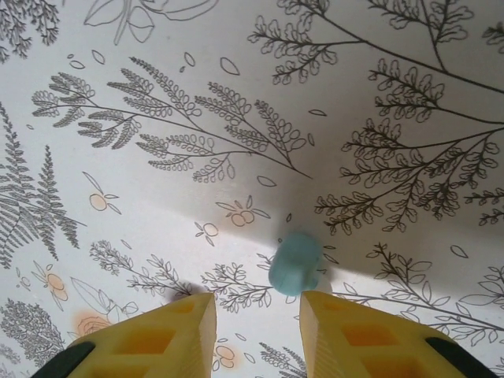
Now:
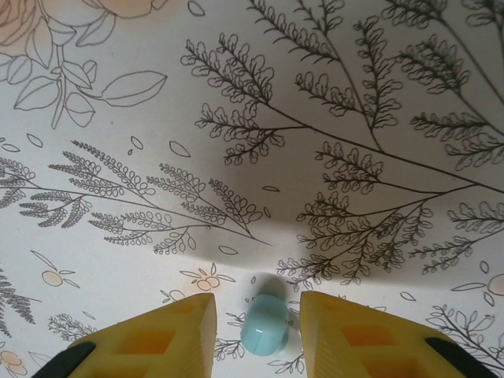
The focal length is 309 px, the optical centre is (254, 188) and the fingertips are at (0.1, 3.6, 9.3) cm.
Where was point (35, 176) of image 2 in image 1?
[95, 94]
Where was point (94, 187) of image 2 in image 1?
[145, 107]
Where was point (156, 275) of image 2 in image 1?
[192, 205]
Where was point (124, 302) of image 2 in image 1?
[160, 232]
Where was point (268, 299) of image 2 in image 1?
[302, 239]
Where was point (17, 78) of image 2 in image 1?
out of view
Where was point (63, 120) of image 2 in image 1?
[125, 36]
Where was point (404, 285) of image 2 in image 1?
[456, 237]
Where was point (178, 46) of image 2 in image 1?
out of view
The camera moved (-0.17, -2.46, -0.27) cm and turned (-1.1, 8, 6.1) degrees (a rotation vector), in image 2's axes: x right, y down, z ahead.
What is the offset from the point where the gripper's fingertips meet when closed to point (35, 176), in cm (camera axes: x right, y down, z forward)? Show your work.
Match in image 1: (95, 94)
Lens distortion: small
Without the rotation = (95, 94) rotated by (1.1, -8, -6.1) degrees = (24, 100)
Disparity in y = 100 - 176 = -76 px
Pixels from centre = 100 - 188 = -88 px
Depth = (focal length * move down - pixels from centre * move ahead) / disparity = (309 * (-2.46) - (-88) * (-0.27)) / (-76) = (-760.14 - 23.76) / (-76) = -783.9 / (-76) = 10.3 cm
Right of the camera = (x - centre x) * depth / focal length = (35 - 254) * 10.3 / 309 = -7.3 cm
Down from the camera = (y - centre y) * depth / focal length = (176 - 188) * 10.3 / 309 = -0.4 cm
Offset = (right, down, depth) - fingertips = (-7.3, -0.4, 10.3) - (0.1, 3.6, 9.3) = (-7.4, -4.0, 1.0) cm
Between the fingers? no
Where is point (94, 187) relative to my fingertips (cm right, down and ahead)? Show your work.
Match in image 1: (145, 107)
Lens distortion: small
Without the rotation = (145, 107) rotated by (1.1, -8, -6.1) degrees = (84, 110)
Disparity in y = 110 - 187 = -77 px
Pixels from centre = 110 - 188 = -78 px
Depth = (focal length * move down - pixels from centre * move ahead) / disparity = (309 * (-2.46) - (-78) * (-0.27)) / (-77) = (-760.14 - 21.06) / (-77) = -781.2 / (-77) = 10.1 cm
Right of the camera = (x - centre x) * depth / focal length = (94 - 254) * 10.1 / 309 = -5.2 cm
Down from the camera = (y - centre y) * depth / focal length = (187 - 188) * 10.1 / 309 = 0.0 cm
Offset = (right, down, depth) - fingertips = (-5.2, 0.0, 10.1) - (0.1, 3.6, 9.3) = (-5.3, -3.6, 0.8) cm
Between the fingers? no
